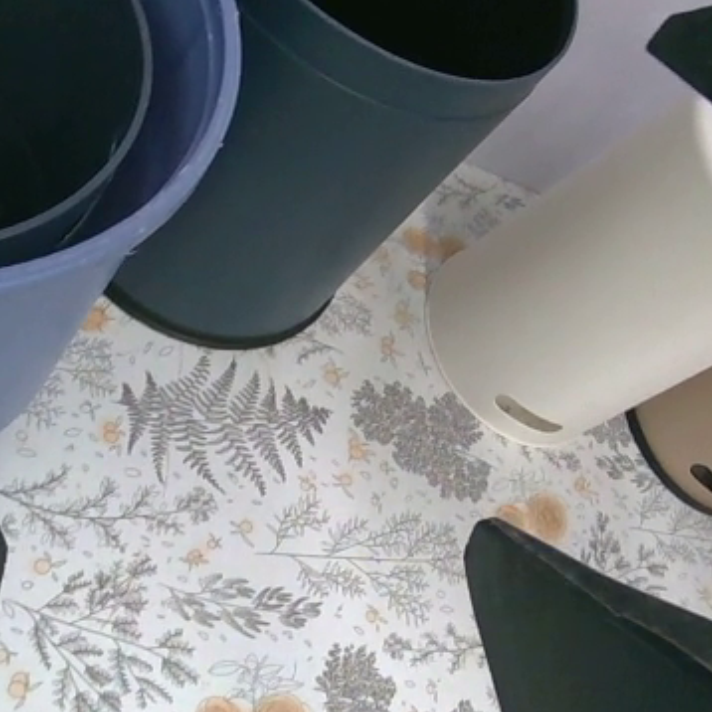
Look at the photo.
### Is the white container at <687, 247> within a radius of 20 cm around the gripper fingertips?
No

